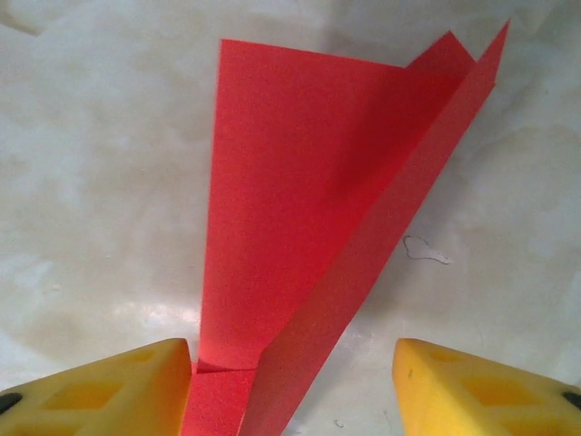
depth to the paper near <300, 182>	11 cm
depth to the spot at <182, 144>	11 cm
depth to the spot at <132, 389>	7 cm
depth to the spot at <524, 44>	10 cm
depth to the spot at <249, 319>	11 cm
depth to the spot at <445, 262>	12 cm
